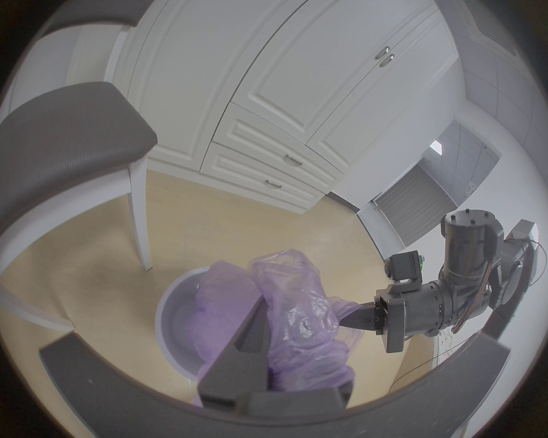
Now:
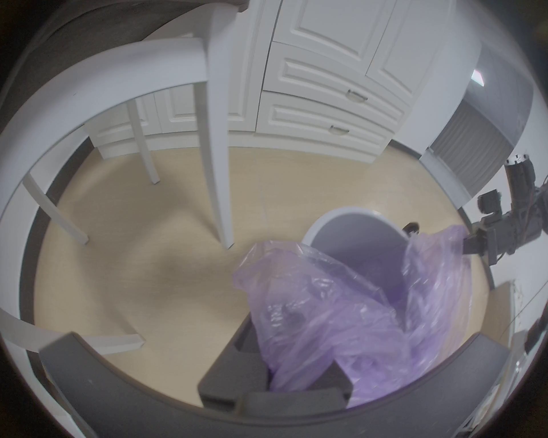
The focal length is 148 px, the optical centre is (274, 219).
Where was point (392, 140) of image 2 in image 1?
[330, 194]
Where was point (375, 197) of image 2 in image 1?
[291, 246]
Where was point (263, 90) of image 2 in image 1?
[212, 140]
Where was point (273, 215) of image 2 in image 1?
[190, 250]
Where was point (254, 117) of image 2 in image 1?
[200, 159]
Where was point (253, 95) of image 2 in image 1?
[203, 143]
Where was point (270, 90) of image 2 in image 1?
[218, 142]
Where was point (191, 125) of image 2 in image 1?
hidden
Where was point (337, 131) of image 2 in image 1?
[271, 185]
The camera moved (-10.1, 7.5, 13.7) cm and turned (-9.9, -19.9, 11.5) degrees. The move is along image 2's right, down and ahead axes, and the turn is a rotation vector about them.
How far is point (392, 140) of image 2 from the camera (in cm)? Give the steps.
Match in image 1: (330, 194)
Lens distortion: too large to triangulate
Depth by eye ≈ 130.1 cm
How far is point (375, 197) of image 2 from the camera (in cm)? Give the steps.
Match in image 1: (291, 246)
Lens distortion: too large to triangulate
Depth by eye ≈ 63.9 cm
